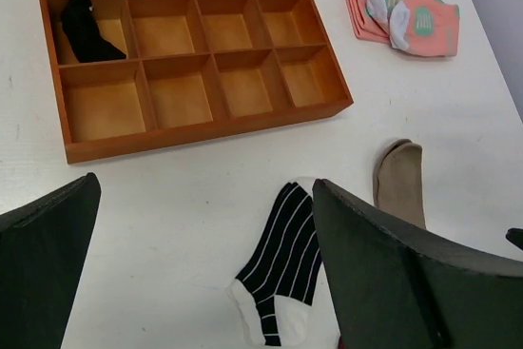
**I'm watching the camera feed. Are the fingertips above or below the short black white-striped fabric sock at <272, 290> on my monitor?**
above

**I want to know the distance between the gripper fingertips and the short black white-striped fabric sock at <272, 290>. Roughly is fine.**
30 centimetres

